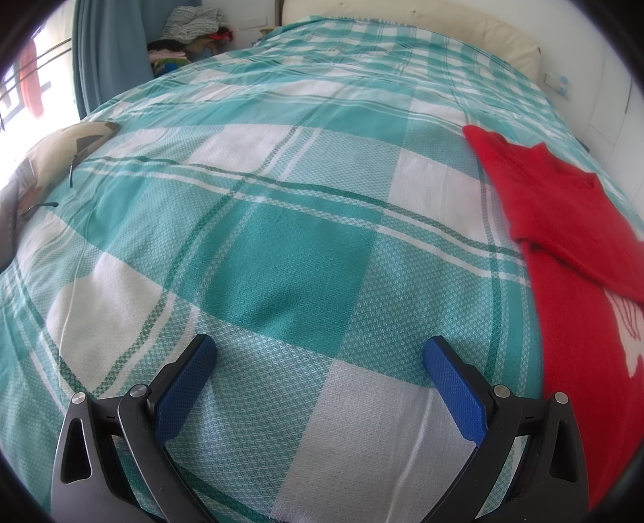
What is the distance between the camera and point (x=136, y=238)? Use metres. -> Somewhere near 0.127 metres.
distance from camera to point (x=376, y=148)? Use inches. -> Point (x=376, y=148) sits about 7.1 inches away.
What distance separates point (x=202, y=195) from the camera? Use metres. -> The depth is 0.147 metres.
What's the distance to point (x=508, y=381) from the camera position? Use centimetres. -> Close to 8.2 centimetres.
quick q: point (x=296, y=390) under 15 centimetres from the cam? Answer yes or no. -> yes
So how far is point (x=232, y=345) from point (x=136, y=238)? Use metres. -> They're about 0.102 metres apart.
